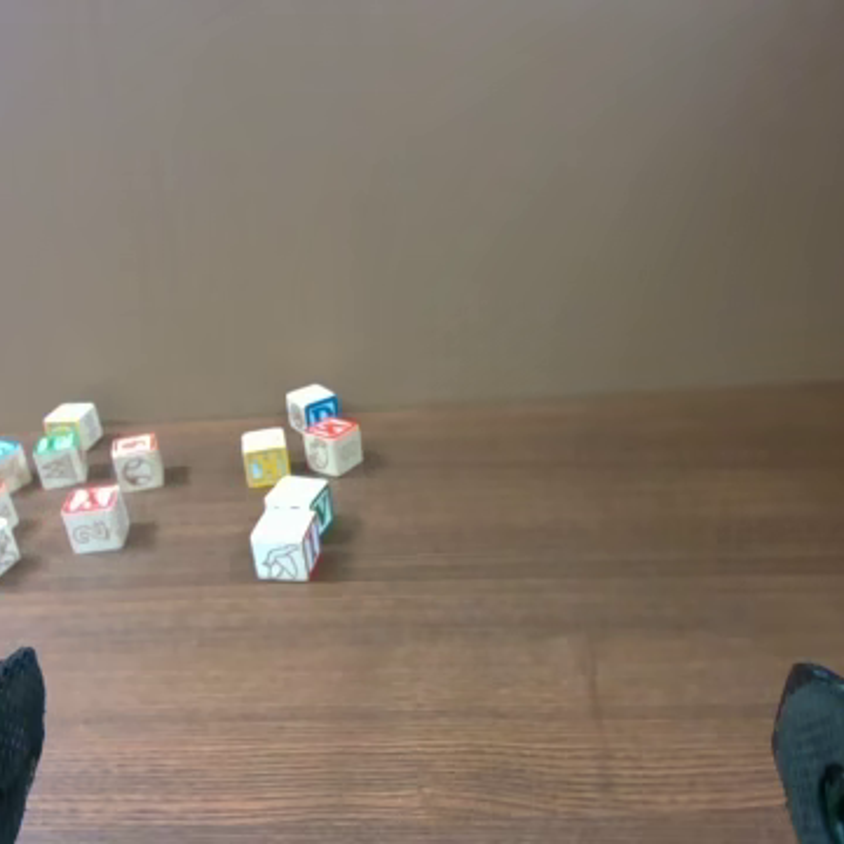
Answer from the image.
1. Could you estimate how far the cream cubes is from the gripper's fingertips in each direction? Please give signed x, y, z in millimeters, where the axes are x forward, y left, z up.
[324, 67, -34]
